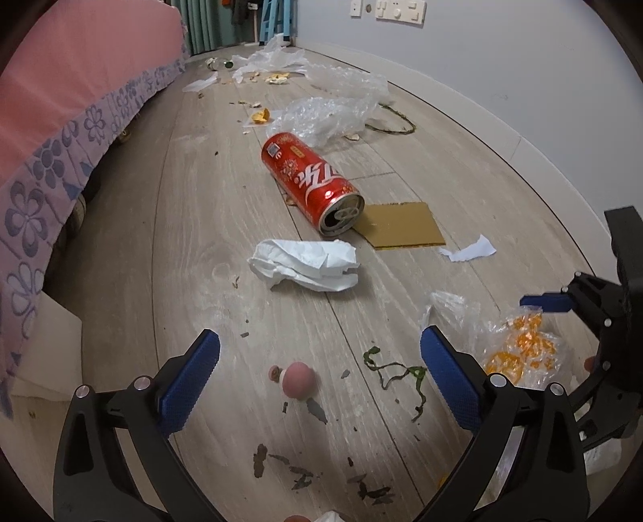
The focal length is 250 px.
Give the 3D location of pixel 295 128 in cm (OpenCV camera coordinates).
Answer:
(-3.6, -20.1, 33.6)

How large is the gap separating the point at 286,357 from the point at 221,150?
33.1 centimetres

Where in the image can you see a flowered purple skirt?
[60,133]

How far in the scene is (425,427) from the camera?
151 millimetres

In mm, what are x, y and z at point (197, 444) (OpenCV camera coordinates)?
(-95, 143, 136)

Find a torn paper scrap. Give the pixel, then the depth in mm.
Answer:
(468, 251), 251 mm

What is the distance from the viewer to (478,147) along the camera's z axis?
1.375ft

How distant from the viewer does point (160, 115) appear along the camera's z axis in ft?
1.572

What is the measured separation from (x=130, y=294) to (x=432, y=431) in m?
0.315

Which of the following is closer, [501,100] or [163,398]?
[163,398]

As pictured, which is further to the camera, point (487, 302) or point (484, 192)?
point (484, 192)

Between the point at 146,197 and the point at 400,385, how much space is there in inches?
15.39

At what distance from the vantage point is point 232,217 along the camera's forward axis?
0.268m

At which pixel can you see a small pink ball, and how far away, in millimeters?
[298,380], 172 millimeters

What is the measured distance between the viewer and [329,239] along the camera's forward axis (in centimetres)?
24.9

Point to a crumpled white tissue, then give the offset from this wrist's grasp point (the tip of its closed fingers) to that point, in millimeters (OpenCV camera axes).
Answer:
(308,265), offset (-8, -32, 56)

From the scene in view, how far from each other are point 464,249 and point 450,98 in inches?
18.85

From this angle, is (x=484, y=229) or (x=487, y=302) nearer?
(x=487, y=302)

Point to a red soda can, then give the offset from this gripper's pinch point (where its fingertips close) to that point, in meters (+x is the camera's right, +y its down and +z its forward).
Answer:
[312, 183], offset (-0.007, -0.110, 0.100)

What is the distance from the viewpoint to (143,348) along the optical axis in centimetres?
17.9

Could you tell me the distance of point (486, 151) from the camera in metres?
0.412

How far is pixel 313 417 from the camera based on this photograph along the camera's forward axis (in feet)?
0.524

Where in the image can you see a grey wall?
(523, 80)
